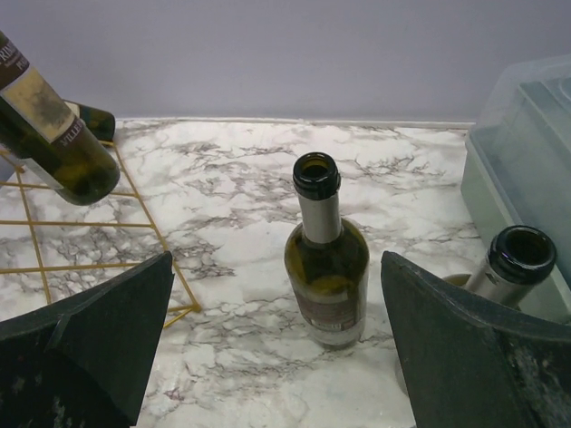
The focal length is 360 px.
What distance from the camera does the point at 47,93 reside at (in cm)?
34.5

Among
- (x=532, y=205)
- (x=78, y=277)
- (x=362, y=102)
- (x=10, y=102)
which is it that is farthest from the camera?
(x=362, y=102)

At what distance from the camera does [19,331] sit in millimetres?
75

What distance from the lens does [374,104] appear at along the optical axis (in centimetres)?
64.4

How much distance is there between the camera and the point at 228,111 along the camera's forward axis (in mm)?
730

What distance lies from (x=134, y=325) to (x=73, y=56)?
76.9 centimetres

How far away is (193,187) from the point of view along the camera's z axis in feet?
2.077

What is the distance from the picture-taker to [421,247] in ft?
1.628

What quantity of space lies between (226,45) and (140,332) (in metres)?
0.595

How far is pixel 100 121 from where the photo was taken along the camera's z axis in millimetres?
693

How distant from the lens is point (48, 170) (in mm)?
367

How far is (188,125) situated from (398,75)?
0.420 meters

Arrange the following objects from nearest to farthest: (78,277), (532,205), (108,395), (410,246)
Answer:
(108,395) → (532,205) → (410,246) → (78,277)

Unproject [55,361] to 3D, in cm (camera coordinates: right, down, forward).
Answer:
(-5.0, 3.2, 7.7)

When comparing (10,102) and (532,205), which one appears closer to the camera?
(10,102)

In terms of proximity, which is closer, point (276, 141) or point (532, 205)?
point (532, 205)

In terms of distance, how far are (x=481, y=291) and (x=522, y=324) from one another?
0.142 metres

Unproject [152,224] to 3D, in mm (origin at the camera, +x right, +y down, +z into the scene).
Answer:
(-216, 17, 580)

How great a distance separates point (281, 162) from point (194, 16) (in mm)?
278

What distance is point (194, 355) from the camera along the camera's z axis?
18.02 inches

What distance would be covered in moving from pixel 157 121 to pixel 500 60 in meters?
0.648

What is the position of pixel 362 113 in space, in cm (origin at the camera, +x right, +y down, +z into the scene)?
(14.6, -18.8, 66.6)

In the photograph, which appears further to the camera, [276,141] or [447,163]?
[276,141]
